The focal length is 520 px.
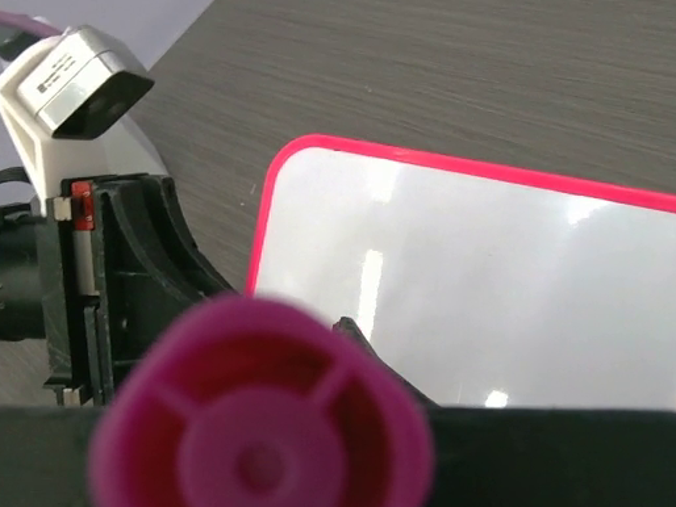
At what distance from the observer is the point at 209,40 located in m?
0.601

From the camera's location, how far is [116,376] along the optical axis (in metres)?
0.216

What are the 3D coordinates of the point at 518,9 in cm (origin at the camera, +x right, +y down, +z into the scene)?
(16.9, -22.8, 48.9)

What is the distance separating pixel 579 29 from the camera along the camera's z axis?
45.8 cm

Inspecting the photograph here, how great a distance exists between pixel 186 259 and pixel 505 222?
15.0 centimetres

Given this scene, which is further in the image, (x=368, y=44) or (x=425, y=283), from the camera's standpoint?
(x=368, y=44)

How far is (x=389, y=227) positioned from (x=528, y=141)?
251mm

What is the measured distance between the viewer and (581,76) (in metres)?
0.432

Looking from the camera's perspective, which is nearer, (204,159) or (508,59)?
(508,59)

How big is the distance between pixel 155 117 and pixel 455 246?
45.3 centimetres

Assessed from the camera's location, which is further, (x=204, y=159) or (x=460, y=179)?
(x=204, y=159)

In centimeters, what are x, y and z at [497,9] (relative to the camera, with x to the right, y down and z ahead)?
(15.2, -23.2, 49.7)

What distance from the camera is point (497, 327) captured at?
199 millimetres

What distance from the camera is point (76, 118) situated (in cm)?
20.5

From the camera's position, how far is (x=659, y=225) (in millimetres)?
174

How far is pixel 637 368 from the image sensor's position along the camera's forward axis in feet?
0.585

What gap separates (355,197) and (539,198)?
74mm

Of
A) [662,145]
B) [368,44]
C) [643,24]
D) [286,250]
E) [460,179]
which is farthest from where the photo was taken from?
[368,44]

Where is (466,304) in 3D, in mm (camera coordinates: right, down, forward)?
(50, 20, 204)

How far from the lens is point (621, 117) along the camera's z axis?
0.404 m

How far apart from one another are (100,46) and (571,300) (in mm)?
201

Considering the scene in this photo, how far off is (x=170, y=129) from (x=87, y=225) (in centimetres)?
35.9

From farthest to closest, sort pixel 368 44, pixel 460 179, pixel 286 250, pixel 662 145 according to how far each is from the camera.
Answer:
pixel 368 44 > pixel 662 145 > pixel 286 250 > pixel 460 179
